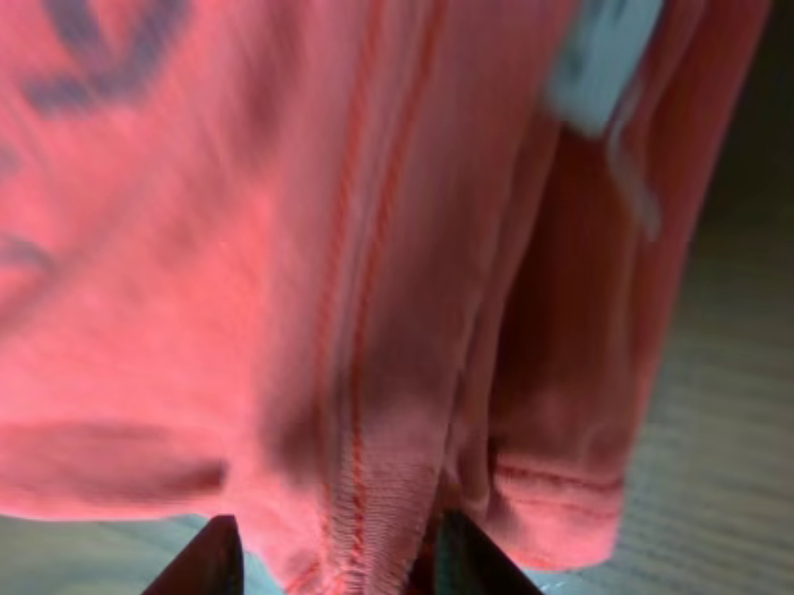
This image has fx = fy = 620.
Gripper vs the red garment at (203, 257) in the camera picture: move up or move down to point straight at it?
Answer:
up
What's the along-axis gap between the gripper tips and the red garment at (203, 257) (centimeters)?
Answer:
6.5 cm
what sideways move puts the gripper in line with the red garment at (203, 257) (centimeters)?
Answer:
left 3.1 cm
